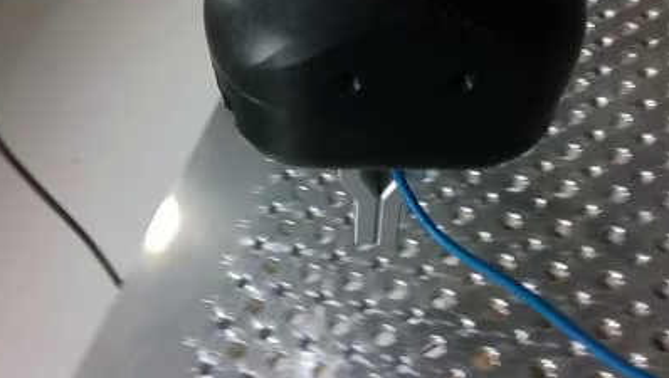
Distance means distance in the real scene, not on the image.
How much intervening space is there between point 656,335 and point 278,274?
15.2 cm

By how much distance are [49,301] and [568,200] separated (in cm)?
25.4

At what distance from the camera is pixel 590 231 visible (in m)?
0.211

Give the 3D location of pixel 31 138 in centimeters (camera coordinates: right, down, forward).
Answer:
(-19.4, -3.2, 33.1)

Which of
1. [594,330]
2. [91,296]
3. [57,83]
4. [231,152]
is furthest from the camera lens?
[57,83]

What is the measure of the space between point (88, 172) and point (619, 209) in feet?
0.911

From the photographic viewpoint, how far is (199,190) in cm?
27.2

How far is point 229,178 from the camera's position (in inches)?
10.69

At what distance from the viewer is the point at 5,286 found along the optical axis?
0.271m

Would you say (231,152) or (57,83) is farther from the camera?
(57,83)

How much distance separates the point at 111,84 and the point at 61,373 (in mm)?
188

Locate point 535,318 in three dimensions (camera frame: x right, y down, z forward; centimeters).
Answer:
(7.8, 5.0, 19.7)

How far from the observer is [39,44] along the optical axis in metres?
0.390

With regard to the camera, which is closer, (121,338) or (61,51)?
(121,338)

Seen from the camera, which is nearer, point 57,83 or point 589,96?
point 589,96

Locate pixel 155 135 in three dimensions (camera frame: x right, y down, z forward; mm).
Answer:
(-105, -32, 304)

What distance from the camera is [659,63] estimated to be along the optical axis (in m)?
0.247

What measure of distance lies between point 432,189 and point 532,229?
0.155 ft

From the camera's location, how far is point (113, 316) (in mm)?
243

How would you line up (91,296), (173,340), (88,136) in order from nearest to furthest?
(173,340) → (91,296) → (88,136)

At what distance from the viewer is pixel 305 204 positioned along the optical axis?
0.251 metres

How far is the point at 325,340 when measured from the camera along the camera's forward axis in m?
0.212
